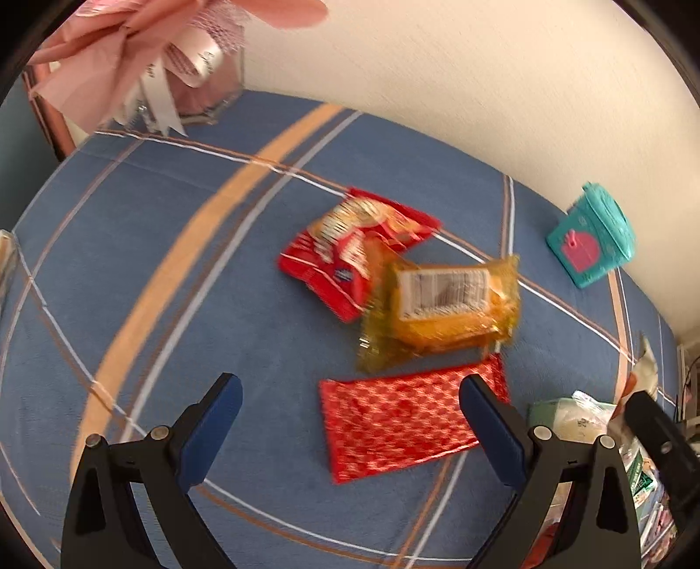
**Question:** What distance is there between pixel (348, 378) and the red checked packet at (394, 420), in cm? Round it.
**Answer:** I get 4 cm.

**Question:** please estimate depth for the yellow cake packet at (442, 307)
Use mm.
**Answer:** I'd say 128 mm.

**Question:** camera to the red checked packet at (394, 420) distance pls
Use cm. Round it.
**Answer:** Depth: 14 cm.

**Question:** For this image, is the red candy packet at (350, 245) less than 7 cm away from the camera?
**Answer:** No.

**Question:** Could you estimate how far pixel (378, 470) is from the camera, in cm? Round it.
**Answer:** Close to 13 cm.

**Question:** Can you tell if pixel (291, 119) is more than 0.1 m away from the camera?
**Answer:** Yes.

